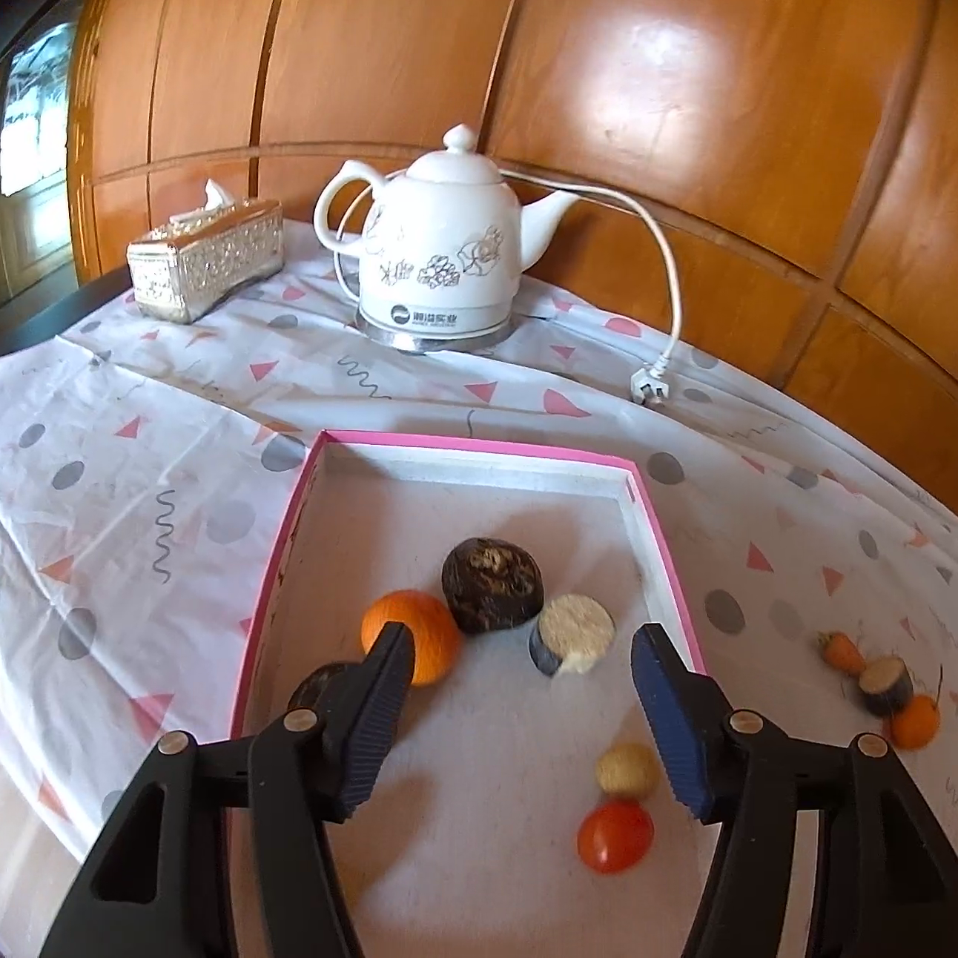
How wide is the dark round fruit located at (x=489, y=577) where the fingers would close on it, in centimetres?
4.4

